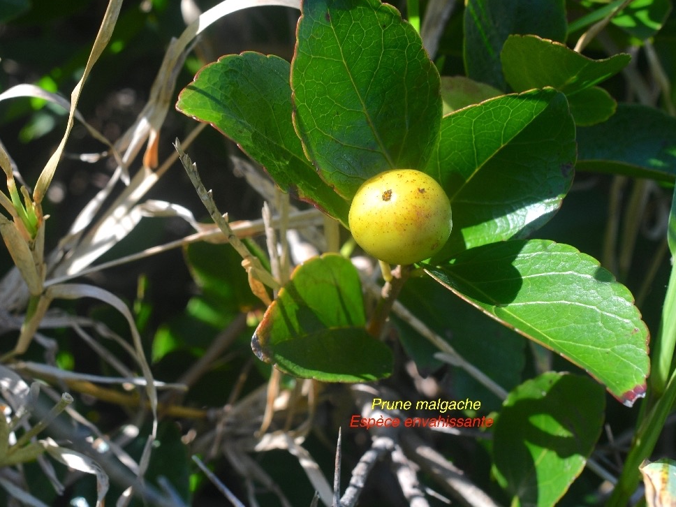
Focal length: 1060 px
Looking at this picture, how long is the small dark leaf at (258, 120) in meters? ~0.036m
Not the length, the width: how wide is the round fruit at (401, 216) in meters? ~0.017m
Teleop here, how wide is the fruit stem at (387, 299) so I can set the jaws in meters? ~0.003m
Estimate the distance from the camera to the green leaf at (362, 86). In meters, please. ~0.186m
